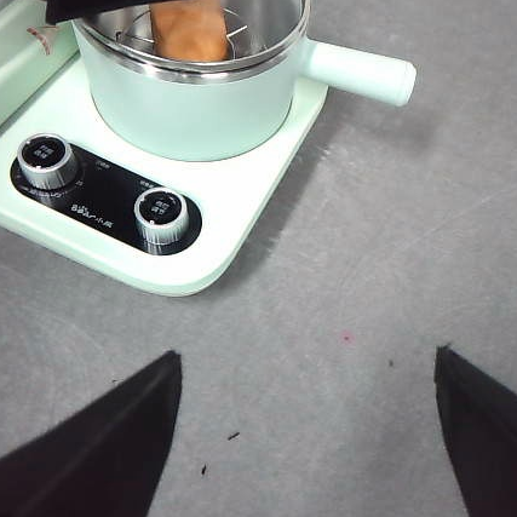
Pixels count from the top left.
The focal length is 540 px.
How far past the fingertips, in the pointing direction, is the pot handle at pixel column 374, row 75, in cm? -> 29.4cm.
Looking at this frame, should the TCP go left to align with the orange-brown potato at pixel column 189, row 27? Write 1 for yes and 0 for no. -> 1
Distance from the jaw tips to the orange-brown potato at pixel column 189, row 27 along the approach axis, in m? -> 0.279m.
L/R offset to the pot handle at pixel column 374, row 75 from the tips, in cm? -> Right by 4.7cm.
